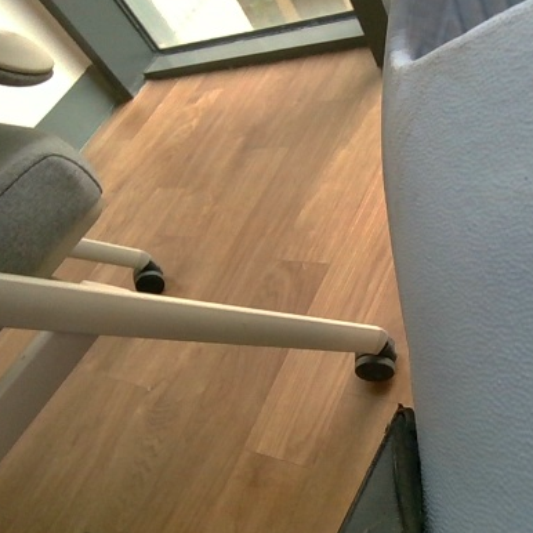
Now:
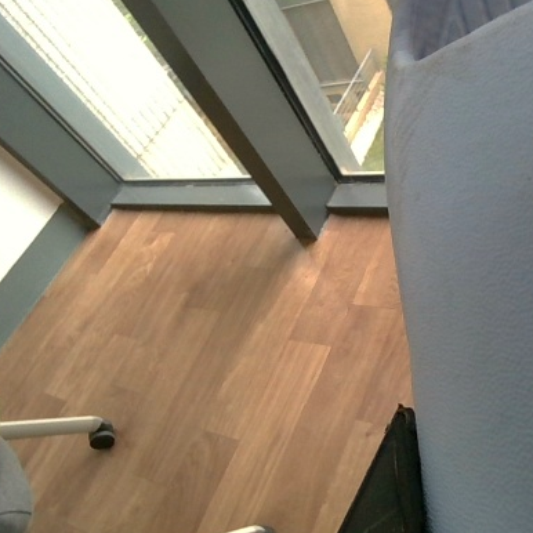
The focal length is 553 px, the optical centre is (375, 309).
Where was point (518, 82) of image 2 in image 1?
moved
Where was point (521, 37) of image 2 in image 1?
moved
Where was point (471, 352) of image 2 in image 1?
moved
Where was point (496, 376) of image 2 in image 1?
moved
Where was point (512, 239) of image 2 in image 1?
moved
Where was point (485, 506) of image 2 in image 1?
moved
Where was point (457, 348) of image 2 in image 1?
moved
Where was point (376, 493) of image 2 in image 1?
on the gripper
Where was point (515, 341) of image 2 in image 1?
moved
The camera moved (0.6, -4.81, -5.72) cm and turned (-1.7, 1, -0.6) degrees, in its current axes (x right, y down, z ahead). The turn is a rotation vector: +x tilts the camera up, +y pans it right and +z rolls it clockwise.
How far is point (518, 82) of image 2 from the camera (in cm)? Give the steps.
Same point in image 1: it moved, so can't triangulate
Depth by eye ≈ 6.6 cm
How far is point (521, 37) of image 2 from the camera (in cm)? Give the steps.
Same point in image 1: it moved, so can't triangulate
Depth by eye ≈ 6.6 cm
